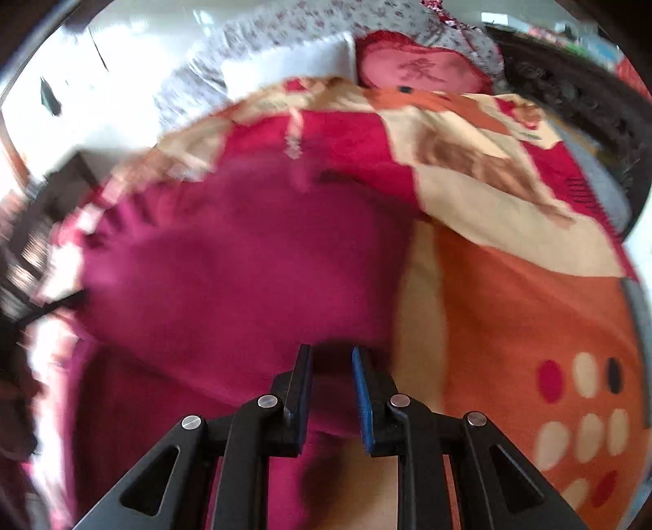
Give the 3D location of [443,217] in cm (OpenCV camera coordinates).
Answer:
(8.9, -5.6, 17.4)

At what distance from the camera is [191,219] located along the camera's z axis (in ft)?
0.61

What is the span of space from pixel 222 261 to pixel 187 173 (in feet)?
0.90

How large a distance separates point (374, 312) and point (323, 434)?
77mm

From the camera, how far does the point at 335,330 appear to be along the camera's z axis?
0.425 feet

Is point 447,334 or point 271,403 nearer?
point 271,403

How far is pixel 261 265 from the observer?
0.497ft

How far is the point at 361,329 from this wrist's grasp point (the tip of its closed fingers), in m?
0.02

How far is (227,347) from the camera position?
13.9 centimetres

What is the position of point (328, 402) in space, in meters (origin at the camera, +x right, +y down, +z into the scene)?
(0.000, 0.060, 0.124)

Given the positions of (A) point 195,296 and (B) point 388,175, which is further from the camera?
(B) point 388,175

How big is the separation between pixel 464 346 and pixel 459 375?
0.02m

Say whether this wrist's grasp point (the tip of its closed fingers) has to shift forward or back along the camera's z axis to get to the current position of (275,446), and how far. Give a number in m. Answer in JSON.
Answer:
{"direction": "back", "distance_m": 0.067}

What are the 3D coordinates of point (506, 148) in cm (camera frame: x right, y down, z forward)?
(26.6, -21.1, 26.0)

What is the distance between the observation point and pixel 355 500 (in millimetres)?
105

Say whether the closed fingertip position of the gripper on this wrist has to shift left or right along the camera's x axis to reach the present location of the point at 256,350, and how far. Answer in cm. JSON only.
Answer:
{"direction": "left", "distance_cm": 4.1}

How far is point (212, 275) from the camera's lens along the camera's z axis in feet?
0.53

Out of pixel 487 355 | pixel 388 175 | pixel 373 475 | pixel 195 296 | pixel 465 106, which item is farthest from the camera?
pixel 465 106

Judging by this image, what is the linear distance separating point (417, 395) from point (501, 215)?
0.535 feet

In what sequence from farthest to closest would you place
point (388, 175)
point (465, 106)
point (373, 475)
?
point (465, 106) > point (388, 175) > point (373, 475)

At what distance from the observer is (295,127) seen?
1.035ft

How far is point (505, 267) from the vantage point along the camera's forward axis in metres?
0.16

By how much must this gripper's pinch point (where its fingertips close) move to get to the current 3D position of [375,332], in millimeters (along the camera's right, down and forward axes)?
(24, -14, 3)

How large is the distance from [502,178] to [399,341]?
0.854 feet

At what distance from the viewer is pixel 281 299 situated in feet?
0.46

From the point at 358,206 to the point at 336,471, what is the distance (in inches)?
6.37

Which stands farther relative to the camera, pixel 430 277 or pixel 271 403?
pixel 430 277
